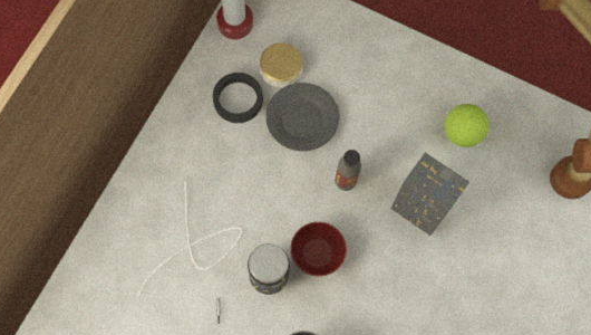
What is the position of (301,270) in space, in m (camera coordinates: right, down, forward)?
(0.011, 0.188, 1.492)

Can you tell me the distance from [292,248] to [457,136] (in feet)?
1.234

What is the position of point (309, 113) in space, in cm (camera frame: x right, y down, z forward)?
(2.7, -10.6, 163.0)

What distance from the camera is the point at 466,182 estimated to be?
4.638 feet

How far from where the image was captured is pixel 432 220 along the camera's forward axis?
1.485 metres

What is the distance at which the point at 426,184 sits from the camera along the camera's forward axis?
4.628 feet

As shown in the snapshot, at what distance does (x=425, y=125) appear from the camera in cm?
163.2

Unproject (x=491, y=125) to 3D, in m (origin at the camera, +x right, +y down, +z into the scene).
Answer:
(0.384, -0.081, 1.636)

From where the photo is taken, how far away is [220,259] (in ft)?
5.022

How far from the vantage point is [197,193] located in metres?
1.576

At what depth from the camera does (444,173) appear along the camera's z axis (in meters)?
1.418

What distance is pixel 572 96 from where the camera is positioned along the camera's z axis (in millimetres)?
2414

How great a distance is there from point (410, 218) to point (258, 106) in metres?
0.365

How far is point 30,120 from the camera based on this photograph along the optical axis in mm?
1291
